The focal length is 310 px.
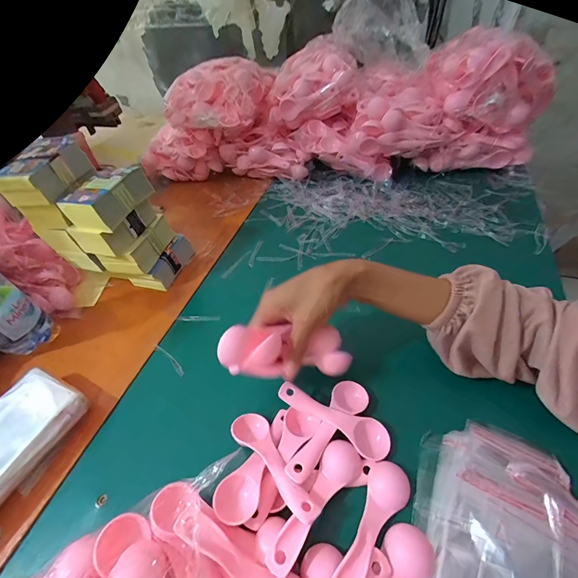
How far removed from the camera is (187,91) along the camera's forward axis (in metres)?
0.56

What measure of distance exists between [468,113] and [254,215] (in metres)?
0.39

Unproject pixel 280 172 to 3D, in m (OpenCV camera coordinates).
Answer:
(-0.017, -0.245, 0.650)

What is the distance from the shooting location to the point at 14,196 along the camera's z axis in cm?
37.8

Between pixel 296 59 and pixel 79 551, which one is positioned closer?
pixel 79 551

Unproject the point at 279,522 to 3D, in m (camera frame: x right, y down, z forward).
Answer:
(-0.008, 0.194, 0.257)

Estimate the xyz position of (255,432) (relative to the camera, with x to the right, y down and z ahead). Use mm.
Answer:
(-33, 140, 302)

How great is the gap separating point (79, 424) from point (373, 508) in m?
0.32

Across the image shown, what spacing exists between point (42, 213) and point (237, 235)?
262 millimetres

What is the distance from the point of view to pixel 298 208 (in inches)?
22.81

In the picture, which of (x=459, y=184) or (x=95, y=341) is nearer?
(x=95, y=341)

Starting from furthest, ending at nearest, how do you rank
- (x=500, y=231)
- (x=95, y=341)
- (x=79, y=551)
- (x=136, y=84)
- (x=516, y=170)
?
(x=136, y=84) → (x=516, y=170) → (x=500, y=231) → (x=95, y=341) → (x=79, y=551)

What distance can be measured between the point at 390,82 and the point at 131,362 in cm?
61.3

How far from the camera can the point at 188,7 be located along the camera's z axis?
1.15 meters

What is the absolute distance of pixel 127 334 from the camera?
414 mm

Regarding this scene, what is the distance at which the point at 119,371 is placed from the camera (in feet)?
1.26

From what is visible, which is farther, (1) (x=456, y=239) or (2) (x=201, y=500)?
(1) (x=456, y=239)

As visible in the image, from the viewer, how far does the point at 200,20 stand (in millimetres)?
1167

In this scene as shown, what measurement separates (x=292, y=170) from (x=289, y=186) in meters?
0.04

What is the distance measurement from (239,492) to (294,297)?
0.558 feet

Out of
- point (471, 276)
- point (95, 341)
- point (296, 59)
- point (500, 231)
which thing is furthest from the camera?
point (296, 59)

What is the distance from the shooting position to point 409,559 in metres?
0.23

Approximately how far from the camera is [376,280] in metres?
0.28
